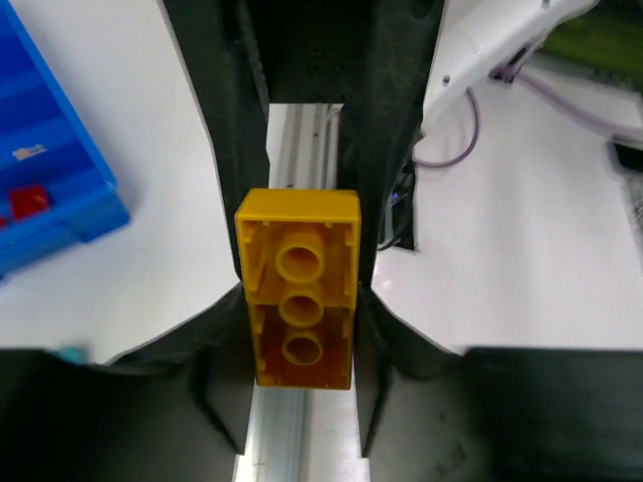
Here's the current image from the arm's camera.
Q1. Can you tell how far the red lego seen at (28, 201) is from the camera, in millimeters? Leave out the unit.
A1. 405

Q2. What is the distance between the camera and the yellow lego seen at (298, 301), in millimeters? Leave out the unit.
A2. 121

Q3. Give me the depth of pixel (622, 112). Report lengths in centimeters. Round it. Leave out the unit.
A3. 74

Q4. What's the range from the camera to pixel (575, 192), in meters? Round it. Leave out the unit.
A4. 0.63

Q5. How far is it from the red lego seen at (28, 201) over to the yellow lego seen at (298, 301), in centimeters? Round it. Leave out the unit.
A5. 42

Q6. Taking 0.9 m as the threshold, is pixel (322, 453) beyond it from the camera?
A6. nope

